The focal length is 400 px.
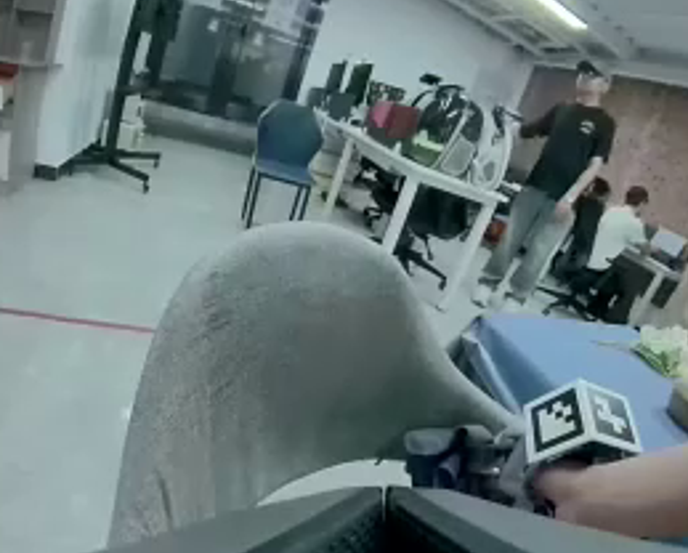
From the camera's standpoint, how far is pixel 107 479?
849 millimetres

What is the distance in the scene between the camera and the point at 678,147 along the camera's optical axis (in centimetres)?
321.8

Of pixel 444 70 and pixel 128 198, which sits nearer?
pixel 128 198

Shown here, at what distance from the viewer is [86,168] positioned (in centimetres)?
265.7

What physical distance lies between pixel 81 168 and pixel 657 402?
336.3 centimetres

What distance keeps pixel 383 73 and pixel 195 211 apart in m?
3.517

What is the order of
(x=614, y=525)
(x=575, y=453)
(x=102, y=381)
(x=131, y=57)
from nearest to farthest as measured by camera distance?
(x=614, y=525)
(x=575, y=453)
(x=102, y=381)
(x=131, y=57)

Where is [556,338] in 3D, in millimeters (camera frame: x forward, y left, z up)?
(691, -400, -118)

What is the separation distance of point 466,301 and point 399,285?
7.935 feet

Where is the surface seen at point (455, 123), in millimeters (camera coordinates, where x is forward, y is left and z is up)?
(1861, -538, 756)

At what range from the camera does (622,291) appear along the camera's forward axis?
310.3 centimetres

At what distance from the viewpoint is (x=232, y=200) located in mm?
2984

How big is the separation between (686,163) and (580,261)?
1749 millimetres

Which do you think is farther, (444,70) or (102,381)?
(444,70)

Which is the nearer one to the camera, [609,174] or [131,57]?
[131,57]

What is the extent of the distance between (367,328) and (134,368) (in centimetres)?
109.9

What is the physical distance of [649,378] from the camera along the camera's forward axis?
67.3cm

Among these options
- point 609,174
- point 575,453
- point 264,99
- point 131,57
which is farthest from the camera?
point 264,99

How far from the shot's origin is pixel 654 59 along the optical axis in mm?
3454

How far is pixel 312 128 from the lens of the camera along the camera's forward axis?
8.583 ft

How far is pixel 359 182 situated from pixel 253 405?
4045 mm

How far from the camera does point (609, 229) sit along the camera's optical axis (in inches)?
119.74

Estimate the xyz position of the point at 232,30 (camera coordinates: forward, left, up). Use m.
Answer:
(4.351, 1.362, 2.917)
